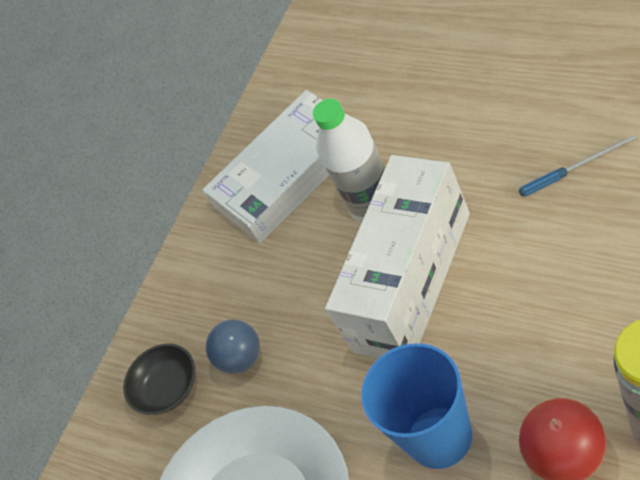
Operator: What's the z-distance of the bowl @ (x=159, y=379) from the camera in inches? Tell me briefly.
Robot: The distance between the lens and the bowl @ (x=159, y=379) is 48.1 inches.
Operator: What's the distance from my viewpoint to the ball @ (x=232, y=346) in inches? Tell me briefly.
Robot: The ball @ (x=232, y=346) lies at roughly 45.5 inches from the camera.
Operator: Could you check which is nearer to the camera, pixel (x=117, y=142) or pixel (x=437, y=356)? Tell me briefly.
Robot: Of the two, pixel (x=117, y=142) and pixel (x=437, y=356), the one nearest the camera is pixel (x=437, y=356).
